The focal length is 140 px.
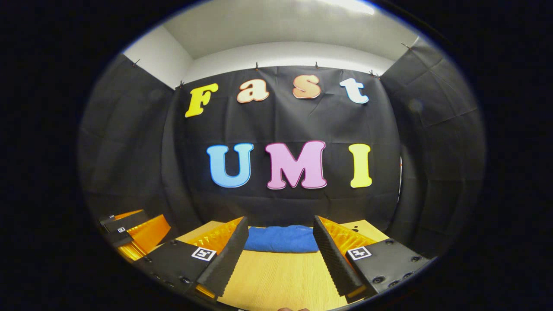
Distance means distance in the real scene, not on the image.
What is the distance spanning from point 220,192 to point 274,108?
0.732m

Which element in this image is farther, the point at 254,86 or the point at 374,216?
the point at 254,86

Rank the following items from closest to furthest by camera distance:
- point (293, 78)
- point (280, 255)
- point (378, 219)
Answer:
point (280, 255) → point (378, 219) → point (293, 78)

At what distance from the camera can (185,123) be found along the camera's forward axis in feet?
2.908

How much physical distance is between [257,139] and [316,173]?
42.6 cm

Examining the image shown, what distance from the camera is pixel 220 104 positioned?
89.7 cm

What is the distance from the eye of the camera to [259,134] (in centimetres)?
84.9

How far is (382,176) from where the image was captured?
737 millimetres

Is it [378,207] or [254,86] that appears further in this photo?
[254,86]

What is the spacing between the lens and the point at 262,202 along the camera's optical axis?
0.809m

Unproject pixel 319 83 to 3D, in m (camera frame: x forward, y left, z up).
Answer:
(0.882, -0.321, 0.659)

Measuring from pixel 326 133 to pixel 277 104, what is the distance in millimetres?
390

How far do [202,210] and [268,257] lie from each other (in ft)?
2.140

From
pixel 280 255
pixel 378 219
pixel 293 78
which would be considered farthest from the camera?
pixel 293 78

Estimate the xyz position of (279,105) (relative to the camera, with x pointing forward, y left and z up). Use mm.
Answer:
(862, -13, 409)

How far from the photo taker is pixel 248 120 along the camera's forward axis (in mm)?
871

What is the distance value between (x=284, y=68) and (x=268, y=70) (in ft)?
0.456

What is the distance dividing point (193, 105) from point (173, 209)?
0.929m

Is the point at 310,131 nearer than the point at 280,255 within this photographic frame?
No

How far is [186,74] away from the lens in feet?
3.376

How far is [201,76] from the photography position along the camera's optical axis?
1.003 metres

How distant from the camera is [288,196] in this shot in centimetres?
79.4

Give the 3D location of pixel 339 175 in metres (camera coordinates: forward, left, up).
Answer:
(0.766, -0.369, -0.114)
